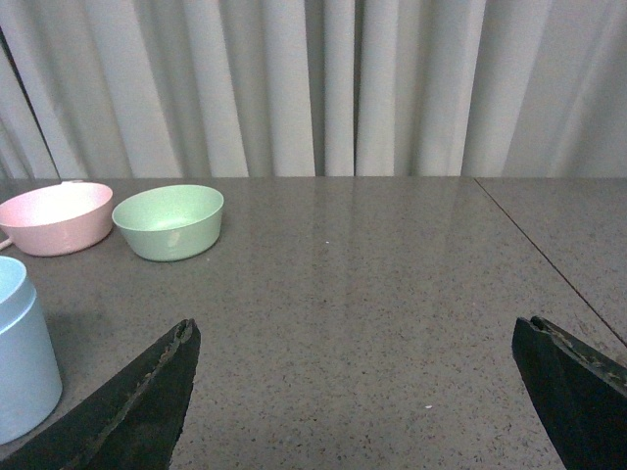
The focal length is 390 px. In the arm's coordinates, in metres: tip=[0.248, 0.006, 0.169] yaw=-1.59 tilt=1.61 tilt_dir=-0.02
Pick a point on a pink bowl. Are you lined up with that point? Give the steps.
Pink bowl: pixel (53, 224)
Spot straight below the gripper: below the picture
Error right in the picture ≈ -0.278 m
Error up in the picture ≈ 0.276 m
Picture right, in the arm's axes = (cos(yaw), sin(yaw)) = (cos(-1.59), sin(-1.59)) = (-0.019, -1.000)
Picture up, in the arm's axes = (-sin(yaw), cos(yaw)) = (1.000, -0.019)
Move = error right × picture right + error up × picture up = -0.278 × (-0.019, -1.000) + 0.276 × (1.000, -0.019) = (0.281, 0.273) m
Target = tip + move = (0.248, 0.006) + (0.281, 0.273) = (0.529, 0.279) m
Distance to move = √(0.281² + 0.273²) = 0.392 m
Lined up (within 0.02 m)? 0.392 ≥ 0.02, so no
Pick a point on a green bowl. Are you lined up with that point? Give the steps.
Green bowl: pixel (170, 235)
Spot straight below the gripper: below the picture
Error right in the picture ≈ -0.153 m
Error up in the picture ≈ 0.261 m
Picture right, in the arm's axes = (cos(yaw), sin(yaw)) = (cos(-1.59), sin(-1.59)) = (-0.019, -1.000)
Picture up, in the arm's axes = (-sin(yaw), cos(yaw)) = (1.000, -0.019)
Move = error right × picture right + error up × picture up = -0.153 × (-0.019, -1.000) + 0.261 × (1.000, -0.019) = (0.264, 0.148) m
Target = tip + move = (0.248, 0.006) + (0.264, 0.148) = (0.512, 0.154) m
Distance to move = √(0.264² + 0.148²) = 0.303 m
Lined up (within 0.02 m)? 0.303 ≥ 0.02, so no
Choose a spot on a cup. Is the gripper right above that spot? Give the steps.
Cup: pixel (31, 387)
Spot straight below the gripper: below the picture
Error right in the picture ≈ -0.177 m
Error up in the picture ≈ 0.080 m
Picture right, in the arm's axes = (cos(yaw), sin(yaw)) = (cos(-1.59), sin(-1.59)) = (-0.019, -1.000)
Picture up, in the arm's axes = (-sin(yaw), cos(yaw)) = (1.000, -0.019)
Move = error right × picture right + error up × picture up = -0.177 × (-0.019, -1.000) + 0.080 × (1.000, -0.019) = (0.083, 0.175) m
Target = tip + move = (0.248, 0.006) + (0.083, 0.175) = (0.331, 0.181) m
Distance to move = √(0.083² + 0.175²) = 0.194 m
Lined up (within 0.02 m)? 0.194 ≥ 0.02, so no
